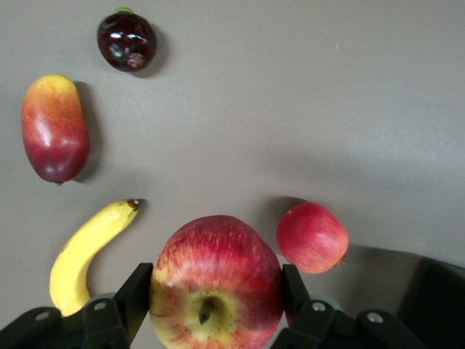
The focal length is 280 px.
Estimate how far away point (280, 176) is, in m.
0.35
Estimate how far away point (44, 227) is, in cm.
37.7
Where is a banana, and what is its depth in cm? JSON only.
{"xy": [70, 294], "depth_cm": 35.7}
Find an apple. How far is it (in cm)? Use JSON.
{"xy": [215, 285], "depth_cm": 12.8}
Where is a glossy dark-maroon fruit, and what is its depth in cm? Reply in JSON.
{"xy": [126, 38], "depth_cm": 28.5}
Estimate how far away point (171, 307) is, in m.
0.13
